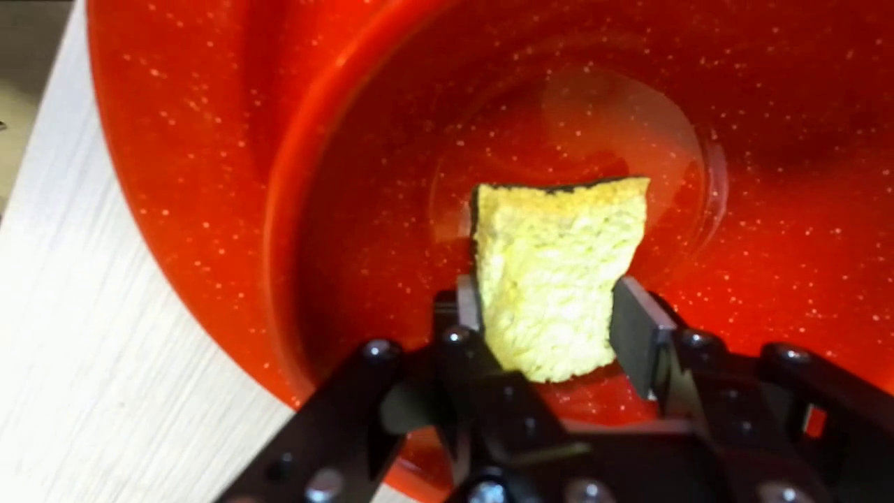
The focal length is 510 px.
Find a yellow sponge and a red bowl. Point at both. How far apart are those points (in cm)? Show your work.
Yellow sponge: pixel (557, 235), depth: about 15.5 cm
Red bowl: pixel (721, 96), depth: about 15.2 cm
Difference in the image plane: about 6.3 cm
Depth difference = 15.5 - 15.2 = 0.3 cm
Straight-line distance = sqrt(difference in the image plane^2 + depth difference^2) = sqrt(6.3^2 + 0.3^2) = 6.3 cm
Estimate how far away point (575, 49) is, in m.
0.15
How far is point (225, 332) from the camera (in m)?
0.17
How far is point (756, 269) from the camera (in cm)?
17.4
